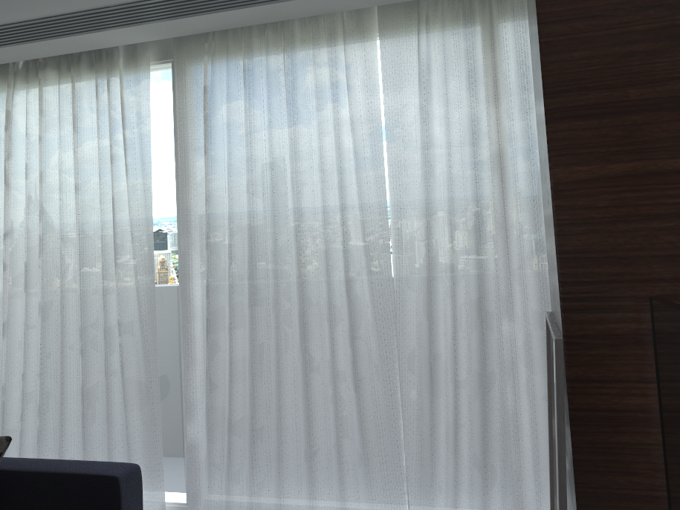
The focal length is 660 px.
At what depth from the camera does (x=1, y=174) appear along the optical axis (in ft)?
12.4

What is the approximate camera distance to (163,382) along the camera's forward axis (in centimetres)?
364

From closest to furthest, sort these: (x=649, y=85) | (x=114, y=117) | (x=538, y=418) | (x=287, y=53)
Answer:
1. (x=649, y=85)
2. (x=538, y=418)
3. (x=287, y=53)
4. (x=114, y=117)

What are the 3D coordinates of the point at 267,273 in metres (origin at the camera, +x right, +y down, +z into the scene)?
(-0.37, 0.09, 3.32)

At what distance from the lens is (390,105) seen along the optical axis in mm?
3112

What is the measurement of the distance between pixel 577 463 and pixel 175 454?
2.74 m

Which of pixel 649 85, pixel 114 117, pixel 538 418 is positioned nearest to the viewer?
pixel 649 85

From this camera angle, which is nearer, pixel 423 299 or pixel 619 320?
pixel 619 320

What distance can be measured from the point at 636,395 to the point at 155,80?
3087mm

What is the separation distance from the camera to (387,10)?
3104 millimetres

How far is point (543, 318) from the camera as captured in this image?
2.92 m

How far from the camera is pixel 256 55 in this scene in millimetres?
3283

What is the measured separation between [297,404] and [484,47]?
194 centimetres

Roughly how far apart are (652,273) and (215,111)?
2507 millimetres

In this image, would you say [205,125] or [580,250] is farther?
[205,125]

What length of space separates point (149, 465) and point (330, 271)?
1.44 metres

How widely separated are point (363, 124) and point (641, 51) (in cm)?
197

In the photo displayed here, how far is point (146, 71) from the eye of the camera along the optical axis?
3.53m

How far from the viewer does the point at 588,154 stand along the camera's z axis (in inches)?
51.5

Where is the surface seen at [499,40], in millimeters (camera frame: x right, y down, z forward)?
(747, -1000, 2997)

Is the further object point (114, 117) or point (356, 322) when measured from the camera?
point (114, 117)

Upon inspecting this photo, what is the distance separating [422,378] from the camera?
3.13 metres

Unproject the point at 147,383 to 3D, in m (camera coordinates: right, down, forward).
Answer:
(-1.02, 0.68, 3.55)
